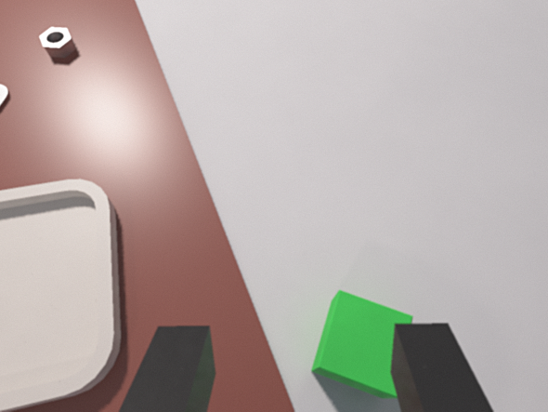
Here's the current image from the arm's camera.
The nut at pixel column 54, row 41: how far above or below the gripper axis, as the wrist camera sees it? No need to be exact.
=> Up: 7 centimeters.
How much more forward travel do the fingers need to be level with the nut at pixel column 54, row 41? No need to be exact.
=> Around 24 centimeters.
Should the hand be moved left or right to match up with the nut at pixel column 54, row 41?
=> Left.
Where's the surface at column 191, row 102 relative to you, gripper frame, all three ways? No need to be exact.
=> Left: 8 centimeters, up: 3 centimeters, forward: 21 centimeters.
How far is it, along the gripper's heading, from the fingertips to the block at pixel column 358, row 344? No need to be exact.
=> Around 7 centimeters.
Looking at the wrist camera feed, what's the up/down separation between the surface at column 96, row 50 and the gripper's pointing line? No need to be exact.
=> Up: 6 centimeters.
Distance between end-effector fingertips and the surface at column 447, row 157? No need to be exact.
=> Around 21 centimeters.
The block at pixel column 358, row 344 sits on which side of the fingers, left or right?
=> Right.
